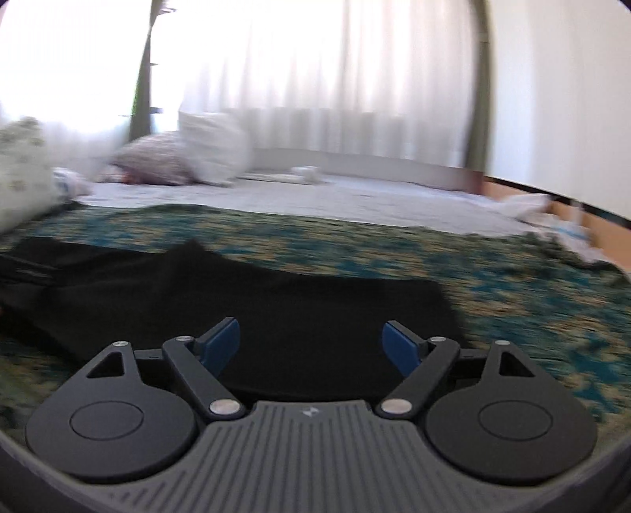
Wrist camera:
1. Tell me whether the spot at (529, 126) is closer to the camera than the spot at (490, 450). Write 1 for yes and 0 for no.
0
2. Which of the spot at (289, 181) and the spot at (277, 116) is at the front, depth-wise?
The spot at (289, 181).
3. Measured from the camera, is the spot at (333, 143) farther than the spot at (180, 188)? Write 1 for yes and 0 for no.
1
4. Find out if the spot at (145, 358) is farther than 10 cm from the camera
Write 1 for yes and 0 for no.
0
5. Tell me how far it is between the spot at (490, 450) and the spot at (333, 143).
Around 176.9 cm.
